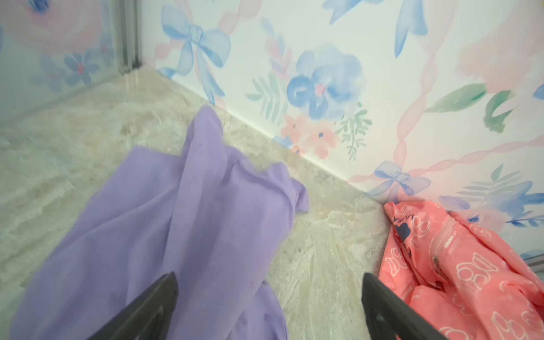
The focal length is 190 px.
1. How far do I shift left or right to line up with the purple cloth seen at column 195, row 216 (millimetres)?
left by 83 millimetres
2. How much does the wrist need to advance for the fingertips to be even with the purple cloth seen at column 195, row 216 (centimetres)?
12.0 centimetres
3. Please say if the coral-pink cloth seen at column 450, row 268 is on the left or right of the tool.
right
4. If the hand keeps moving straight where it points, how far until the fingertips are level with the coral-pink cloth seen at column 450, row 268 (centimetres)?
15.1 centimetres
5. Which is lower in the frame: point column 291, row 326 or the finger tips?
point column 291, row 326
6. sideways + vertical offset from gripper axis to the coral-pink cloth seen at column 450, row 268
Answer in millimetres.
right by 306 millimetres, down by 183 millimetres
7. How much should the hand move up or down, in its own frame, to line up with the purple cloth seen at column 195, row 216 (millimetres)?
down by 55 millimetres
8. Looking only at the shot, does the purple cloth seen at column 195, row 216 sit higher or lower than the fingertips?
higher
